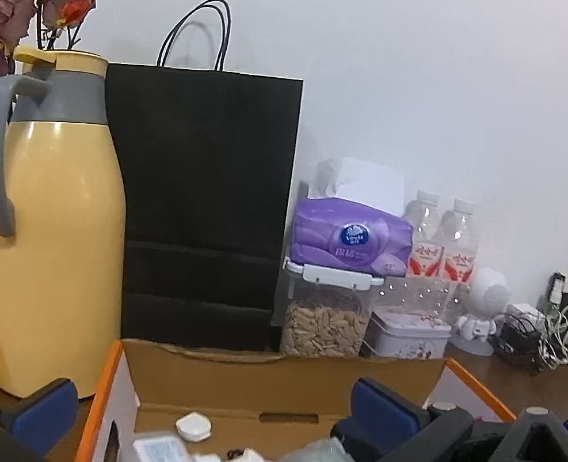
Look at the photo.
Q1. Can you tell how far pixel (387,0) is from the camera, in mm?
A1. 572 millimetres

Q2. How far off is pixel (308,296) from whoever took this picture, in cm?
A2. 49.6 centimetres

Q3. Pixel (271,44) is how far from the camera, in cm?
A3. 55.9 centimetres

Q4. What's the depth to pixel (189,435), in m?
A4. 0.321 metres

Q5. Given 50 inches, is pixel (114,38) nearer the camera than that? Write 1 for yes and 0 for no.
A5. 1

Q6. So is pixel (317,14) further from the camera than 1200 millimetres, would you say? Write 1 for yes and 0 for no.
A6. 0

